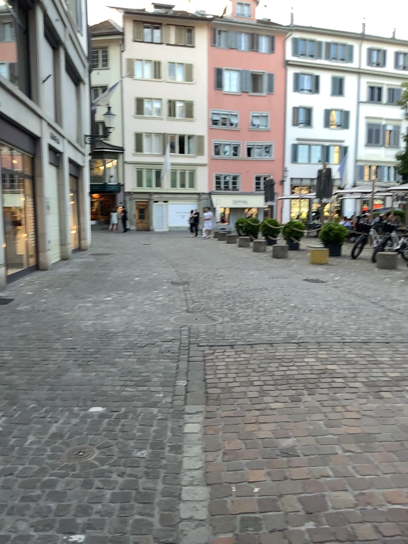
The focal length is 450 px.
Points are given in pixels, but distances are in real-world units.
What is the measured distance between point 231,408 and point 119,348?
5.81ft

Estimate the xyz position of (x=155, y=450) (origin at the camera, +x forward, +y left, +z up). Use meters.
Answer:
(2.58, 0.27, -1.06)

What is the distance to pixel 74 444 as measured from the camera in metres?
2.62

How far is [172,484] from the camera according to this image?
7.40 ft

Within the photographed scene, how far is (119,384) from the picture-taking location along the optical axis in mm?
3582

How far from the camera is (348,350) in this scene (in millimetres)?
4336

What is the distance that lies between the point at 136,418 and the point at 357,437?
139 cm

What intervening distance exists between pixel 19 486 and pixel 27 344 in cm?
254

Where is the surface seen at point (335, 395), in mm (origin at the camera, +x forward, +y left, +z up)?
(3264, -960, -935)

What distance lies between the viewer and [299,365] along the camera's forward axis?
13.0 feet

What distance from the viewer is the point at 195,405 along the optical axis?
3.20 metres

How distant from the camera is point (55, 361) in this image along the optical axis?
4090 millimetres

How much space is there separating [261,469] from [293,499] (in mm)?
281

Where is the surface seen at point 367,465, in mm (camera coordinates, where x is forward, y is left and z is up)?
(2350, -857, -1039)

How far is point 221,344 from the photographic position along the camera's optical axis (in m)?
4.74

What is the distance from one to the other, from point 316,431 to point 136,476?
3.66 ft

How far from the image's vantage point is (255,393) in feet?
11.1
